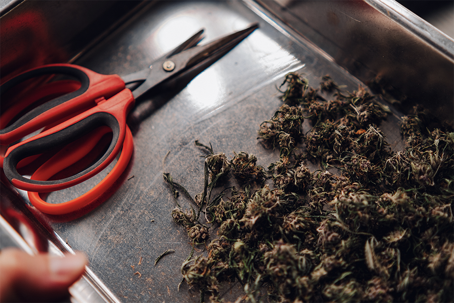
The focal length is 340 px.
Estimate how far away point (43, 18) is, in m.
0.219
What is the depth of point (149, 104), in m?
0.236
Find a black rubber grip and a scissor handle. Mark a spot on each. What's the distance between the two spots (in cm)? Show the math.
Black rubber grip: pixel (61, 142), depth: about 19.2 cm
Scissor handle: pixel (70, 135), depth: about 19.4 cm
Offset in the image plane: about 0.6 cm
Depth offset = 19.4 - 19.2 = 0.2 cm
Straight-line distance = sqrt(offset in the image plane^2 + depth offset^2) = sqrt(0.6^2 + 0.2^2) = 0.6 cm
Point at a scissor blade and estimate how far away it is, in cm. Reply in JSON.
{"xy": [190, 59], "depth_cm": 23.4}
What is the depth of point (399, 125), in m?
0.228
